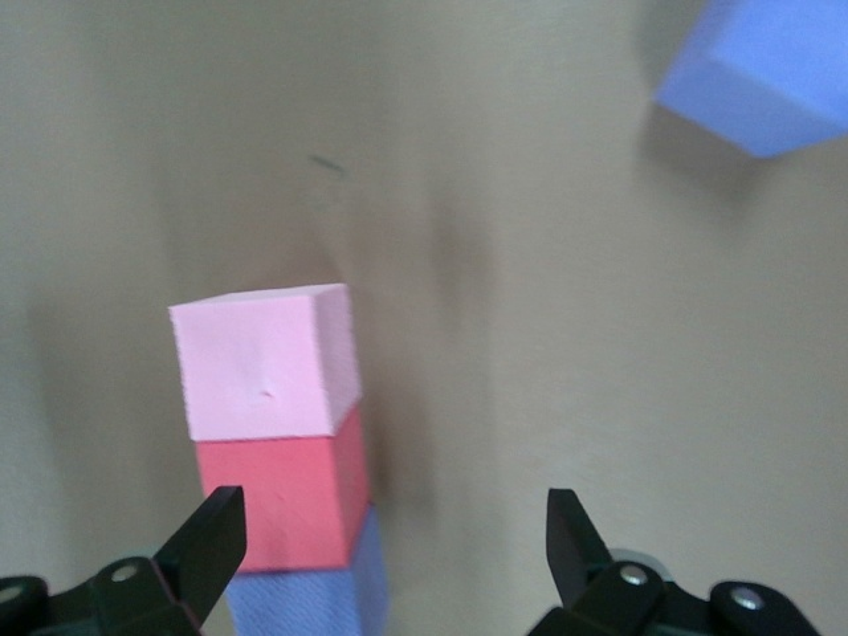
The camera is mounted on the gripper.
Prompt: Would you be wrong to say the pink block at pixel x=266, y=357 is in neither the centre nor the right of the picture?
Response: no

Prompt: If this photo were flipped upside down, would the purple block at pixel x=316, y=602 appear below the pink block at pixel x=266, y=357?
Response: no

